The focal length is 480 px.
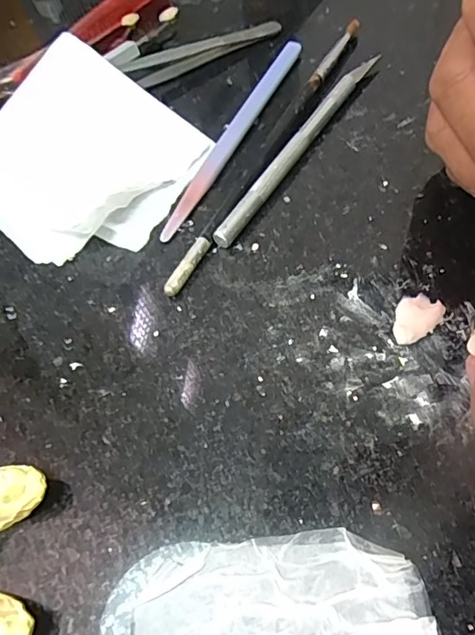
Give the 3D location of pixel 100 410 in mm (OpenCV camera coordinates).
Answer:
(-49, 36, 185)

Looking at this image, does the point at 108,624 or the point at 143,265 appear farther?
the point at 143,265

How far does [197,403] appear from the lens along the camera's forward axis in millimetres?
179

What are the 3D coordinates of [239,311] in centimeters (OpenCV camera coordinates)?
(0.2, -0.1, 19.8)

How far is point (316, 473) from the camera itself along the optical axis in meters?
0.16

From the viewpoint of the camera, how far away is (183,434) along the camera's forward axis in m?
0.17

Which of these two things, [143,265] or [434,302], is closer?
[434,302]

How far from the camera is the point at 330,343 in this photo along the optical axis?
18.2 centimetres

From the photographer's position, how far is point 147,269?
0.22 metres

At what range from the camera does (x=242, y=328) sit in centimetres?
19.3

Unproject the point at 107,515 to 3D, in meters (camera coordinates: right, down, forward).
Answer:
(-0.043, 0.068, 0.164)

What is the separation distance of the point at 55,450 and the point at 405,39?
0.27 meters

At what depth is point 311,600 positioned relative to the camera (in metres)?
0.14

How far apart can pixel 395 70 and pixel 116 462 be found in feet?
0.77

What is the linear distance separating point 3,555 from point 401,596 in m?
0.13

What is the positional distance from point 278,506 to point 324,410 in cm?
3.7

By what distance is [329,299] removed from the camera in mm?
193

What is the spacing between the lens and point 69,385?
0.19 m

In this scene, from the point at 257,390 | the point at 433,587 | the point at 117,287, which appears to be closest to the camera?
the point at 433,587

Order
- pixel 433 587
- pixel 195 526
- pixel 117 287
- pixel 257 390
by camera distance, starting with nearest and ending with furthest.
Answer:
pixel 433 587 → pixel 195 526 → pixel 257 390 → pixel 117 287

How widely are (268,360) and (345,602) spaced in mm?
87

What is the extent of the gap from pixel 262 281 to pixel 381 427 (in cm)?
7.8

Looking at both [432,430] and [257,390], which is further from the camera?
[257,390]
